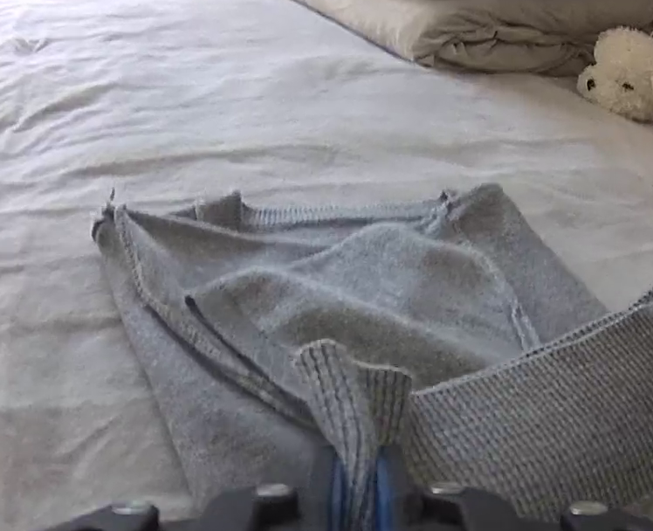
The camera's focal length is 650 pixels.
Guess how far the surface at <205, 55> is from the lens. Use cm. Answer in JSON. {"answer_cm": 71.7}
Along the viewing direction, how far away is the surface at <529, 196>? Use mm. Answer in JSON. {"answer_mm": 489}
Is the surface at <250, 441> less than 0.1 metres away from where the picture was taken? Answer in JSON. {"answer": false}
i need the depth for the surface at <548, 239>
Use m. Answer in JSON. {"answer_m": 0.430}
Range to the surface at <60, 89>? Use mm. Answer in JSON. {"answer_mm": 573}
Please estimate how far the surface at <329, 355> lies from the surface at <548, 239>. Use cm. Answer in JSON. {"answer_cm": 30.0}
